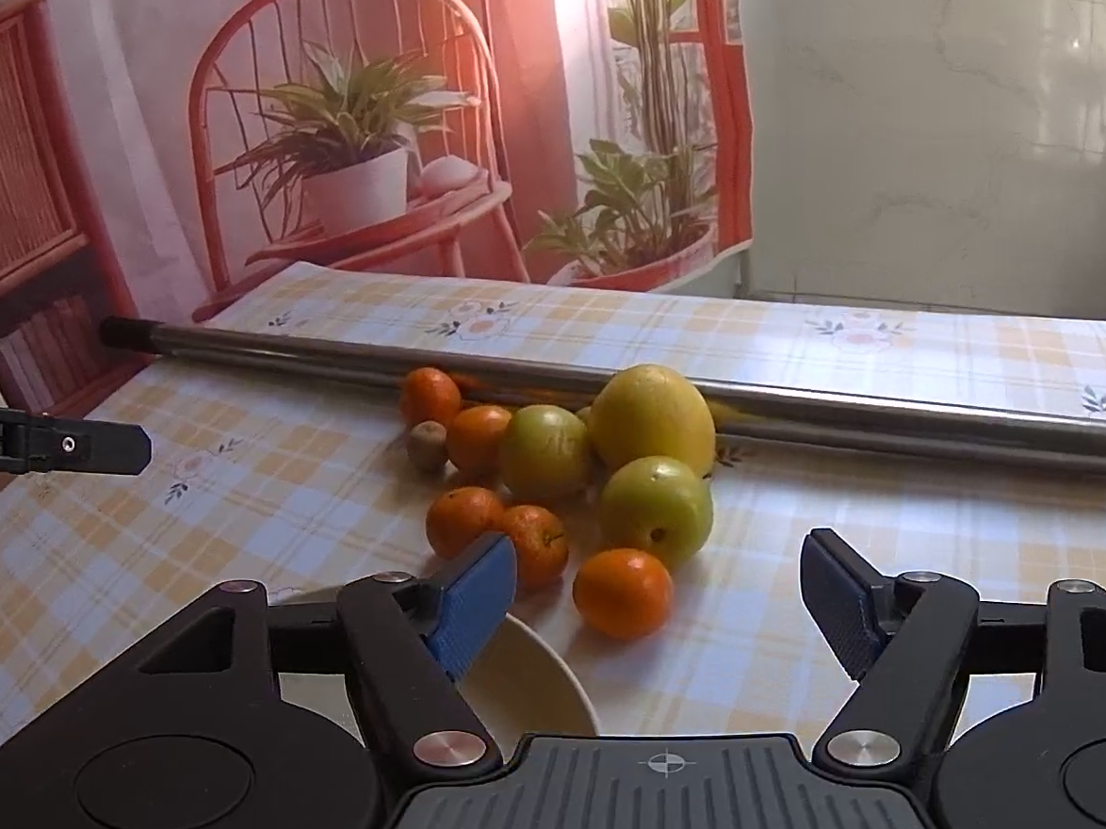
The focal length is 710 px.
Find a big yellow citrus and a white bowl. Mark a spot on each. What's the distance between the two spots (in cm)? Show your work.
Big yellow citrus: pixel (651, 420), depth ≈ 30.8 cm
White bowl: pixel (540, 680), depth ≈ 22.6 cm
Difference across the image ≈ 9.4 cm
Depth difference = 30.8 - 22.6 = 8.2 cm
Distance = √(difference across the image² + depth difference²) = √(9.4² + 8.2²) = 12.5 cm
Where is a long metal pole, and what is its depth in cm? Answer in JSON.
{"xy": [786, 411], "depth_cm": 34.1}
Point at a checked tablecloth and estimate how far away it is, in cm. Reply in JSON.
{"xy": [1019, 566], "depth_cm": 26.4}
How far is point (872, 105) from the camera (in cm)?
122.1
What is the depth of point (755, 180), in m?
1.354
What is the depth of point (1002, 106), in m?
1.142
